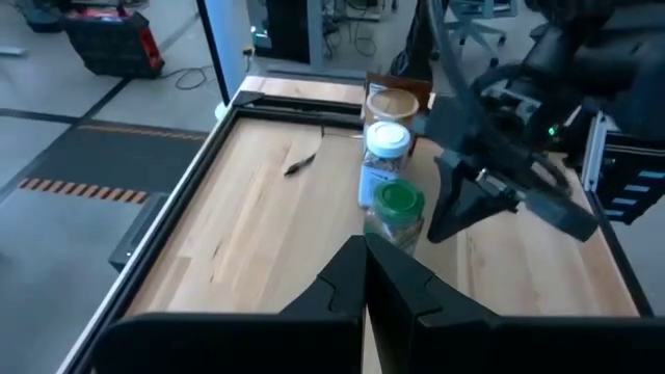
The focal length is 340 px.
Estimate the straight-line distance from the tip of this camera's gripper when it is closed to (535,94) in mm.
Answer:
225

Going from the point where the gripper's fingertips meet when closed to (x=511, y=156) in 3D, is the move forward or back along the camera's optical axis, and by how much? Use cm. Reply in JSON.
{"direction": "forward", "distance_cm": 15.5}

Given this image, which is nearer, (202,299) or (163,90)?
(202,299)

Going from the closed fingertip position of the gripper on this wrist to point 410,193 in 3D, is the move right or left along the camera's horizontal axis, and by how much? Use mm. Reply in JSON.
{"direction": "right", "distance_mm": 57}

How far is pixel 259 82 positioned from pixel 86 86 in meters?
2.101

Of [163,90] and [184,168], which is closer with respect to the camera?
[184,168]

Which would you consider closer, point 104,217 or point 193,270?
point 193,270

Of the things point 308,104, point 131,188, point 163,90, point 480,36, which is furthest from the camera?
point 480,36

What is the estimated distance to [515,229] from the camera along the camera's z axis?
22.57 inches

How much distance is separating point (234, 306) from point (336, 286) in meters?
0.459

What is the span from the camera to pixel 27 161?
5.829 feet

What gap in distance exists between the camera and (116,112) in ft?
6.816

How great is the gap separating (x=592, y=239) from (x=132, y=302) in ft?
2.410

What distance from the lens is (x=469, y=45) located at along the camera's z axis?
255.9 cm

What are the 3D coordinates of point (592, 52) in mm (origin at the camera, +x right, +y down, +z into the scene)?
(172, -91, 221)

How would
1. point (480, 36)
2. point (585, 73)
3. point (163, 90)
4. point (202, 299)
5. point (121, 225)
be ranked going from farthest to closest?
point (480, 36) > point (163, 90) > point (121, 225) > point (202, 299) > point (585, 73)

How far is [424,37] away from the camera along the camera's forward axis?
0.560 meters

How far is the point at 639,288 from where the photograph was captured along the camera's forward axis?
501 millimetres

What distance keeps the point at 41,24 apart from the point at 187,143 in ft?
6.895

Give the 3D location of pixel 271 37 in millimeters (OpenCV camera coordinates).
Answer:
(-455, -1103, 2432)

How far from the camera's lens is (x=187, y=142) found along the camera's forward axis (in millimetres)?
1883

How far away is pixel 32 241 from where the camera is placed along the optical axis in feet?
4.744

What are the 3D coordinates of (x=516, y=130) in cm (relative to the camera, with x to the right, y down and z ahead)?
(14.3, -4.6, 26.1)

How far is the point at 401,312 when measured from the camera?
0.227 feet

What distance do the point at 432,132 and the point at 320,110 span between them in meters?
0.489

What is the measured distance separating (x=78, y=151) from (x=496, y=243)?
2132 millimetres

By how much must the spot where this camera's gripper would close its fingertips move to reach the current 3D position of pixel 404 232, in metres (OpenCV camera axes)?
(0.052, 0.018, 0.189)
